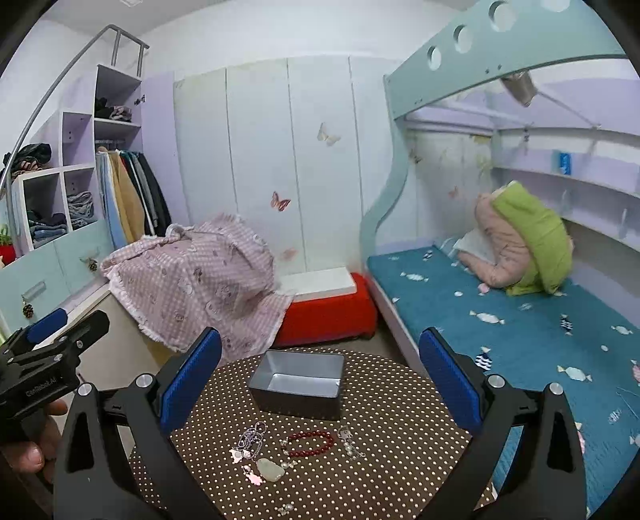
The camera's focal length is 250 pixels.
**Question:** what's the real distance the pale stone pendant @ column 271, row 468 to the round brown polka-dot table @ column 400, row 420
**Answer:** 20.7 centimetres.

**Question:** How far does the point at column 317, row 233 sit from the open grey box @ column 298, row 384?
**Answer:** 125.7 centimetres.

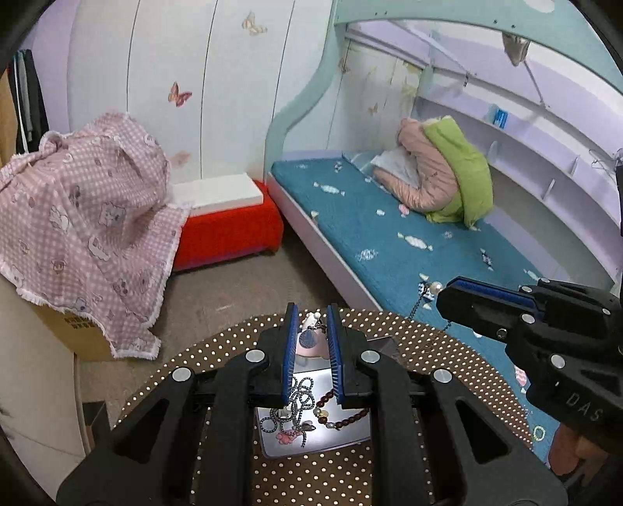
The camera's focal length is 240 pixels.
**Question:** what's the real distance the dotted round table @ column 218, row 343 to the pink-and-white charm @ column 310, row 339
**Answer:** 18.6 centimetres.

**Question:** How far does the point at column 155, row 287 sit from the point at column 211, row 343?
**Answer:** 69.3 centimetres.

